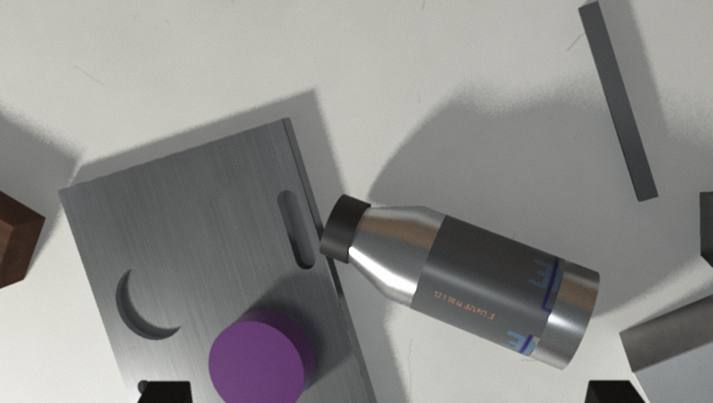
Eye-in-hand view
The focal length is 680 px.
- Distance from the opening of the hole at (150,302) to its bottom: 0.005 m
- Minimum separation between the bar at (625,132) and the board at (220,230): 0.142 m
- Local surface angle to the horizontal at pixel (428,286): 9 deg
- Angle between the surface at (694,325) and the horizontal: 90 deg
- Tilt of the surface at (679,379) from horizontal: 0 deg
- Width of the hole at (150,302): 0.043 m
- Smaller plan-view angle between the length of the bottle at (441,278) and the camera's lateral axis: 18 deg
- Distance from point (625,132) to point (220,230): 0.198 m
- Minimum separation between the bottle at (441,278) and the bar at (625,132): 0.036 m
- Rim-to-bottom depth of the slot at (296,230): 0.008 m
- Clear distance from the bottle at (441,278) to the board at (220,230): 0.008 m
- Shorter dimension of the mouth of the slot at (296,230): 0.010 m
